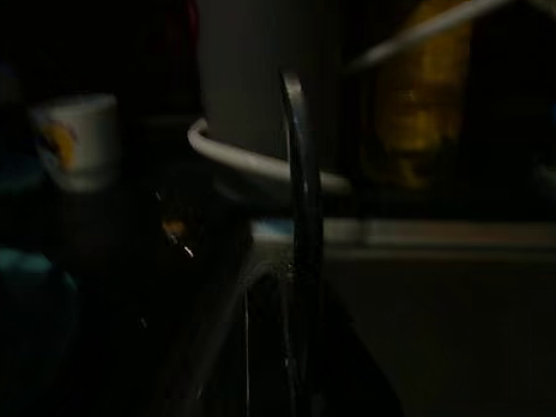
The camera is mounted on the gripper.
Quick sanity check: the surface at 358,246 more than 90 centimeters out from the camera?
nope
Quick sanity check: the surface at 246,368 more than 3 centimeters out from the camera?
yep
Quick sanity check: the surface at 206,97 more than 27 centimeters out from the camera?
yep
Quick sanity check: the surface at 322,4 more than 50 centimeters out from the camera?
nope
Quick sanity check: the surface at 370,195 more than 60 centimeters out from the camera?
nope
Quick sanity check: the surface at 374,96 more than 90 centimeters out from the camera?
nope
